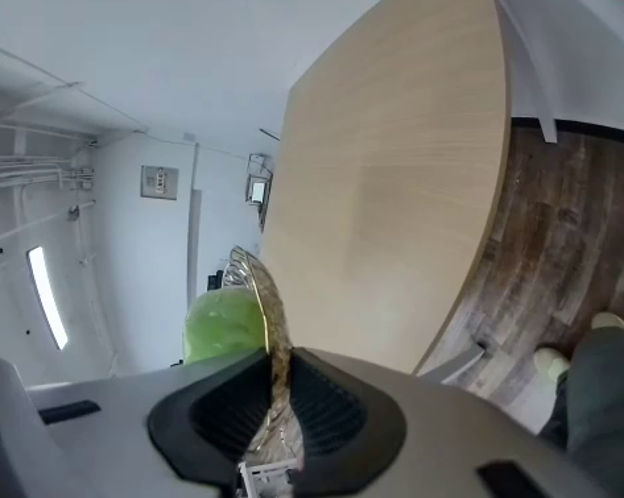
Can you tell if the table located at (x=395, y=185) is closer to the camera than the point at (x=308, y=247)?
Yes
What is the distance between the camera and the point at (x=207, y=211)? In meters, please.
2.61m
